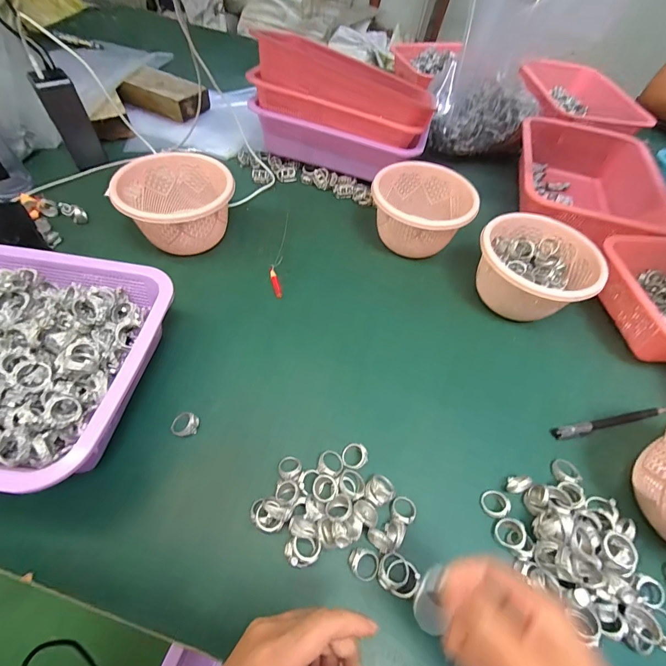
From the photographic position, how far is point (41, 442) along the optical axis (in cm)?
26.9

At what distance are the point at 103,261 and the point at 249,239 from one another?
215 mm

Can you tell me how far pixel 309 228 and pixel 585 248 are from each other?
1.260 feet

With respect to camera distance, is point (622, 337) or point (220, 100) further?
point (220, 100)

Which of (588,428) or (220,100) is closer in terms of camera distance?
(588,428)

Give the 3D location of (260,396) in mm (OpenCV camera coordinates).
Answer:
(-79, 69, 369)

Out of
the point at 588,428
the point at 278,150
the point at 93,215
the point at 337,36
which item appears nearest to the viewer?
the point at 588,428

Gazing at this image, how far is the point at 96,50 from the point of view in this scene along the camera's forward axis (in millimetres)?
863

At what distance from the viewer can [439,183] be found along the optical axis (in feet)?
1.766

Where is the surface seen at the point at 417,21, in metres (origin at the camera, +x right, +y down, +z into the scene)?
(0.409, -1.509, 1.642)

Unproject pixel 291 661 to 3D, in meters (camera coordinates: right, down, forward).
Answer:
(-0.021, 0.171, 0.177)

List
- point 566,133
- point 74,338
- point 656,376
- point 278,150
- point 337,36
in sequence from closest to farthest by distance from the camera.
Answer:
point 74,338
point 656,376
point 278,150
point 566,133
point 337,36

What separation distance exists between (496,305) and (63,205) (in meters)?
0.647

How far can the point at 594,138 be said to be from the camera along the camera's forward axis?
0.688 meters

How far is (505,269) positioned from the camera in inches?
16.58

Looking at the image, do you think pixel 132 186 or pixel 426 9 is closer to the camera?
pixel 132 186

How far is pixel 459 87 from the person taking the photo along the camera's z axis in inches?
25.69

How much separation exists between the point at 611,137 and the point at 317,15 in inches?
56.26

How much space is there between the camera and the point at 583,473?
34.7 centimetres

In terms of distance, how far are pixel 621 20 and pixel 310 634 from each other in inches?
76.60

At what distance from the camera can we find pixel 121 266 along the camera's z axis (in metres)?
0.360

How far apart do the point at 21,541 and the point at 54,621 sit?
32.82 inches

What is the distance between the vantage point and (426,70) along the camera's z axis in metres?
0.846
